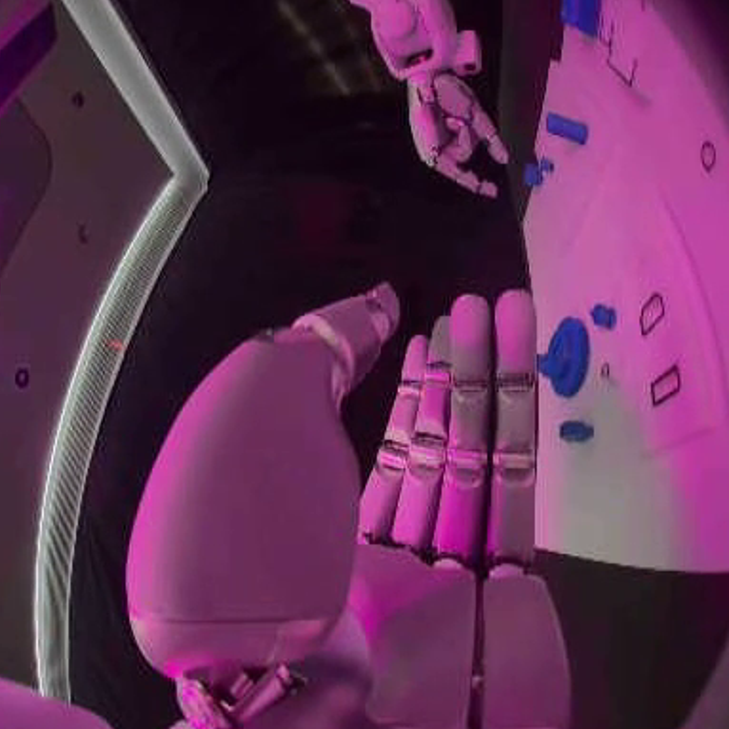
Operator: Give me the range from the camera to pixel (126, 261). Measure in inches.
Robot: 35.5 in
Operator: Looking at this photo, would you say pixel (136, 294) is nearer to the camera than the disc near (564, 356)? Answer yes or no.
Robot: No
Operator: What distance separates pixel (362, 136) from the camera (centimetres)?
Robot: 112.2 cm
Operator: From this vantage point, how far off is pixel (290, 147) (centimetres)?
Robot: 120.2 cm
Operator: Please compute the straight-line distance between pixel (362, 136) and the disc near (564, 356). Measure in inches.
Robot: 51.6 in
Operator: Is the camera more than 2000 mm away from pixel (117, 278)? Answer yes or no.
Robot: No
